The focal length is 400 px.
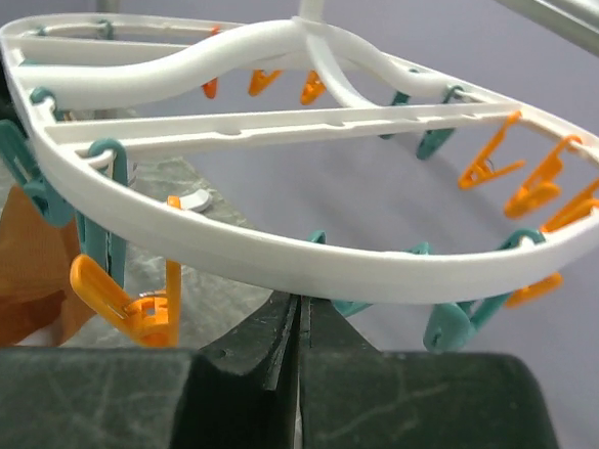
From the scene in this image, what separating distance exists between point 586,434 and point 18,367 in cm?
64.4

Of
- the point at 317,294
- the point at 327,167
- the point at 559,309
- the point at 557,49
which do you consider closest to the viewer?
the point at 317,294

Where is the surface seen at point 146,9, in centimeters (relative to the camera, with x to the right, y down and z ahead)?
(-27.5, -38.9, 74.0)

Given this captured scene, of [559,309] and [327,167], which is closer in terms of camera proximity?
[559,309]

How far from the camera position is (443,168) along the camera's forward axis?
0.48 metres

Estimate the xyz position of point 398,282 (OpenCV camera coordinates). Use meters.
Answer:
(0.029, 0.017, 0.117)

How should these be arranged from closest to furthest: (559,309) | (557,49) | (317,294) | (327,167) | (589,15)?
(317,294) < (589,15) < (557,49) < (559,309) < (327,167)

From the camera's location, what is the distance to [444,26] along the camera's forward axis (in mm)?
418

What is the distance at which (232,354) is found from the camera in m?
0.07

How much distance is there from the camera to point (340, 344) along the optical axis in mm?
81

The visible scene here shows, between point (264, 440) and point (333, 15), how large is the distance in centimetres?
53.1

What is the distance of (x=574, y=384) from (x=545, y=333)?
0.07 meters

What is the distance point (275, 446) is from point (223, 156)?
720 mm

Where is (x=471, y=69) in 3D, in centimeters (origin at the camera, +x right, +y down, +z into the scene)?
(18.0, -16.3, 41.2)

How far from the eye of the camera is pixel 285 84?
0.60m

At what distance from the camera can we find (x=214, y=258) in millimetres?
119

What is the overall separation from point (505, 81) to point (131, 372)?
0.45 metres

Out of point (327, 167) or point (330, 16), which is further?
point (327, 167)

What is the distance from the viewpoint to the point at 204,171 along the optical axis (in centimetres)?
81.1

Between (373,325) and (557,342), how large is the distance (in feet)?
0.90

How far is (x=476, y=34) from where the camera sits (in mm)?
400

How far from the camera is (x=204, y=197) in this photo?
0.74 meters

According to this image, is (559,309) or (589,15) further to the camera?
(559,309)
